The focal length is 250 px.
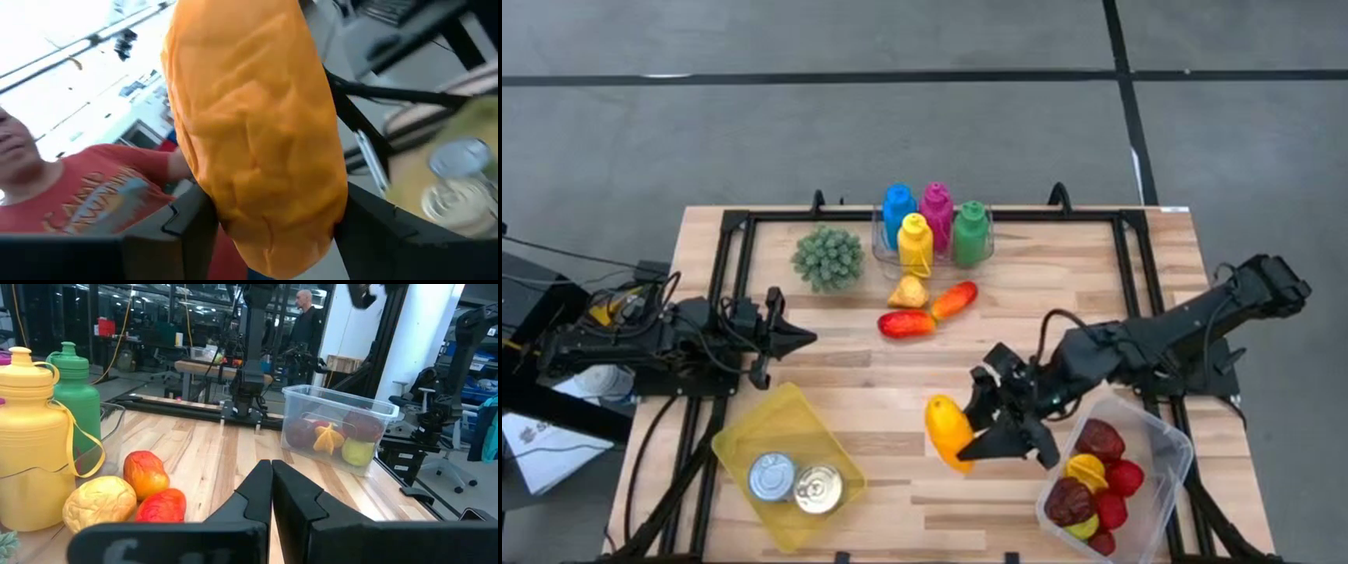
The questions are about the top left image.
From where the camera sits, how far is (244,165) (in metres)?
0.08

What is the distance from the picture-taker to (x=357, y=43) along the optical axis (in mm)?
1141

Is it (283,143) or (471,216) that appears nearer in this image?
(283,143)

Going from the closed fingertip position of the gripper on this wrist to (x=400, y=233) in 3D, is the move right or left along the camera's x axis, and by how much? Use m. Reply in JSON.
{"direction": "right", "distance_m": 0.025}

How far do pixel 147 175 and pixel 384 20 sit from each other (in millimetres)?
1101

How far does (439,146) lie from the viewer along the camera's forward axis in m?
0.46

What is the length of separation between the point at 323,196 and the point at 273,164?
0.02 meters

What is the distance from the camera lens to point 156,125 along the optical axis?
401.4cm

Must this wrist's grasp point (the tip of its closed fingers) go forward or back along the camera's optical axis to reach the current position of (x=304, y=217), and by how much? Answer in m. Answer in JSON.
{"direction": "back", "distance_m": 0.028}

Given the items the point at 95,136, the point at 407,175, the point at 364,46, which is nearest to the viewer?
the point at 407,175

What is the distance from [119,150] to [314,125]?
0.67 m

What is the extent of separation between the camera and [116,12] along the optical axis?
3.59 m

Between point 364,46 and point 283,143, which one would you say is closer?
point 283,143

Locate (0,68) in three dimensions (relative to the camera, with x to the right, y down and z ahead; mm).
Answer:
(-2829, -833, 2842)

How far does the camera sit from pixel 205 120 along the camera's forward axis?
7.8 centimetres

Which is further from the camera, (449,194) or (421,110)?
(421,110)

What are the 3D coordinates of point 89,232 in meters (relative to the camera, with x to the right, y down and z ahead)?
(-0.320, 0.181, 0.498)

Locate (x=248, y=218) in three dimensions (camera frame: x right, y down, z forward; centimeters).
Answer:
(0.0, 2.6, 8.4)

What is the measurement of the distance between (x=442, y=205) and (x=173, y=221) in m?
0.44

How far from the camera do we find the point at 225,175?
0.265ft

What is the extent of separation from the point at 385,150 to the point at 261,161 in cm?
62.1

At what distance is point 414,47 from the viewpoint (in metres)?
0.83

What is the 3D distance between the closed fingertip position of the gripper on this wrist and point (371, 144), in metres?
0.55

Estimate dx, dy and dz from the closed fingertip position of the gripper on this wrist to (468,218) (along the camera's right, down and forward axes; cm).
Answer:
(28.7, 8.7, 22.9)

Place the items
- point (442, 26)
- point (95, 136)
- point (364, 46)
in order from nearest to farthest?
point (442, 26), point (364, 46), point (95, 136)

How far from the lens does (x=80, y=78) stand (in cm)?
363.7

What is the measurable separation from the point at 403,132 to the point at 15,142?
0.85 metres
